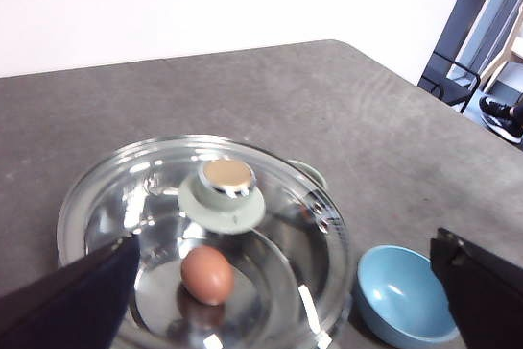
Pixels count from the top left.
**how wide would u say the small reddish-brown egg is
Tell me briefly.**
About 5.2 cm, judging by the image.

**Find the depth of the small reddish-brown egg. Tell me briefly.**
It's about 39.1 cm away.

